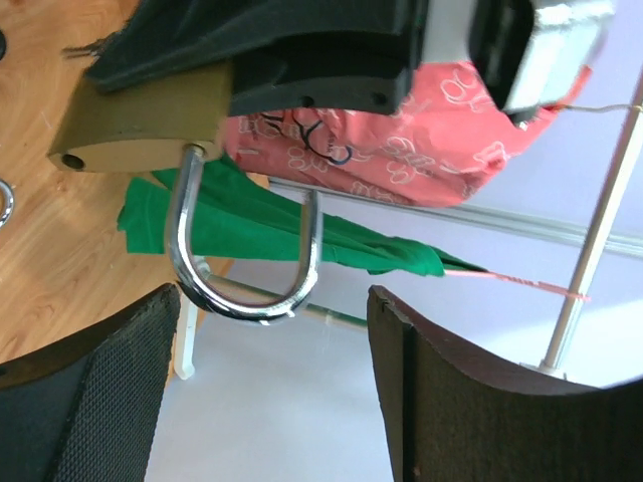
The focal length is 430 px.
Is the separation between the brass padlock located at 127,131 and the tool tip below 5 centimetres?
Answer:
no
